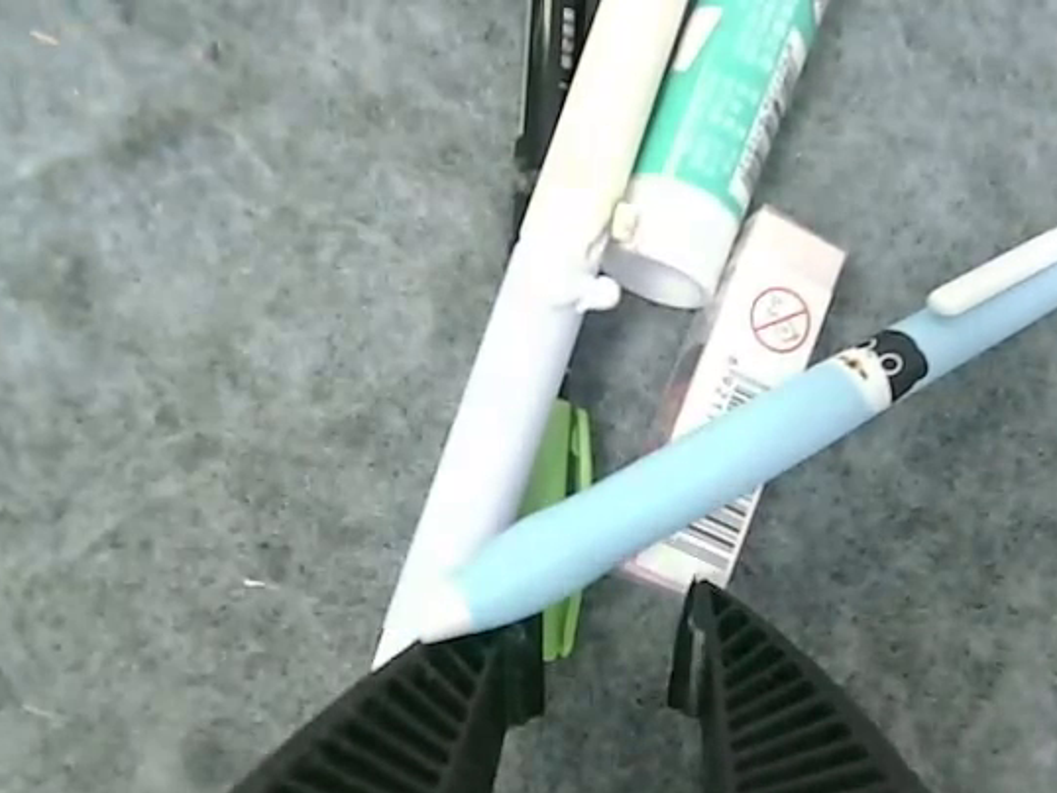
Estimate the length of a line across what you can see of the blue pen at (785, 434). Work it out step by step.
Physical size ~ 1.1 cm
Endpoints: (762, 394), (801, 462)
Size in pixels = sqrt((801 - 762)**2 + (462 - 394)**2) = 78 px
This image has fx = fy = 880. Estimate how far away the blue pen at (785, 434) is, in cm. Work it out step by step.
Distance from the camera = focal length * physical size / size in pixels = 880 * 1.1 / 78 = 12.4 cm
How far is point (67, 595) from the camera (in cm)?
12.5
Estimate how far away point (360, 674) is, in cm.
13.0
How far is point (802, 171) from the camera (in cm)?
14.8
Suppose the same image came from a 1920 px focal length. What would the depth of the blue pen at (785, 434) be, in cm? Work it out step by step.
Distance from the camera = focal length * physical size / size in pixels = 1920 * 1.1 / 78 = 27.1 cm
